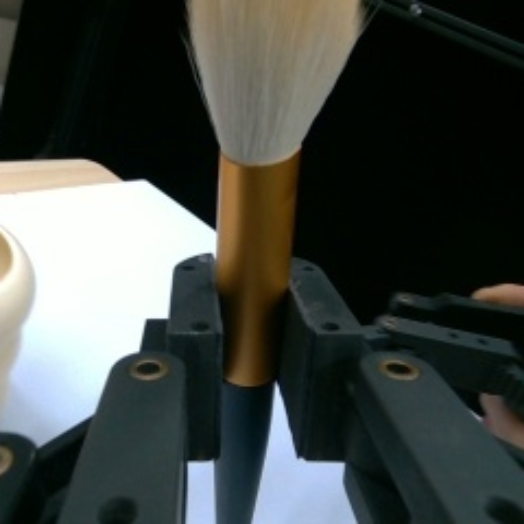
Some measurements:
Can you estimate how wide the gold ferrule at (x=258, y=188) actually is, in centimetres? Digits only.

1.4

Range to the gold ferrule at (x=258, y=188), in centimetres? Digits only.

8.2

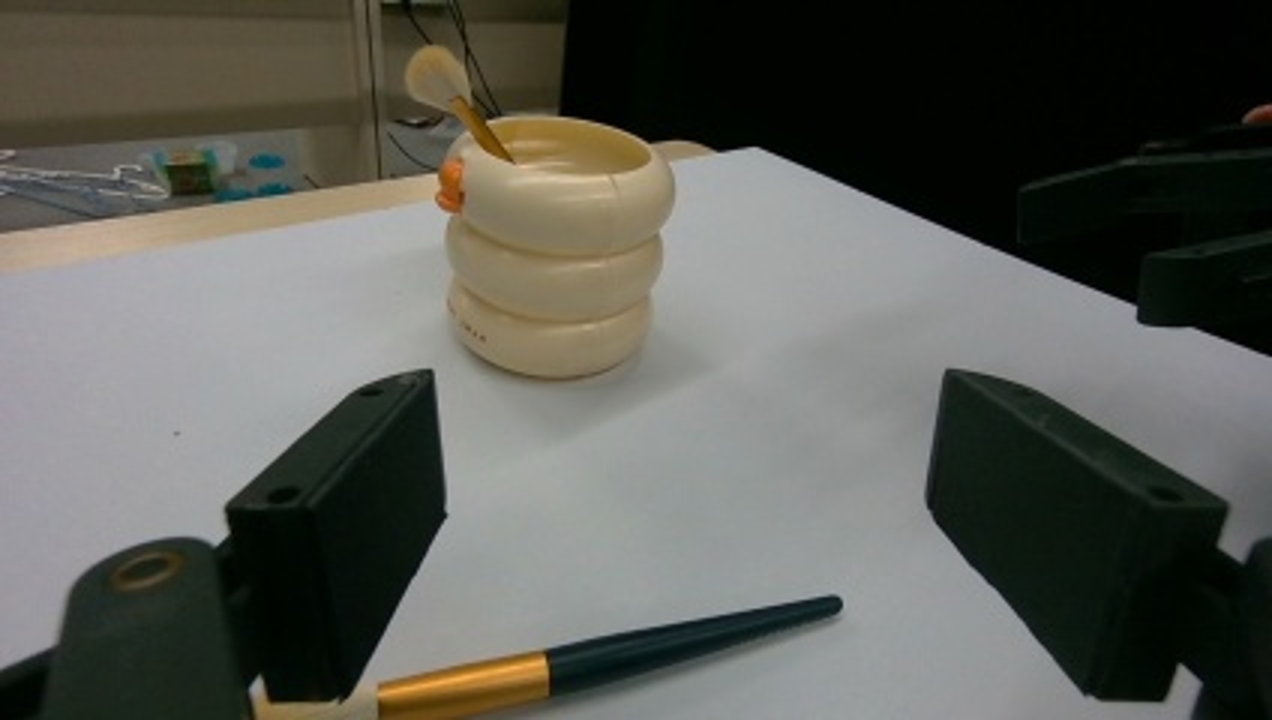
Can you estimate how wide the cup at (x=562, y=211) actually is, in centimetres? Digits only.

9.4

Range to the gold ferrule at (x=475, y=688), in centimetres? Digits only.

17.6

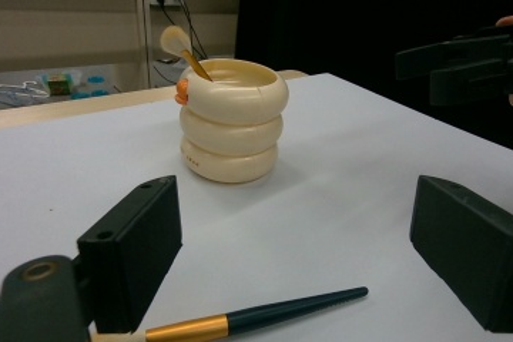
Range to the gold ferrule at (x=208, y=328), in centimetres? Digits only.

17.8

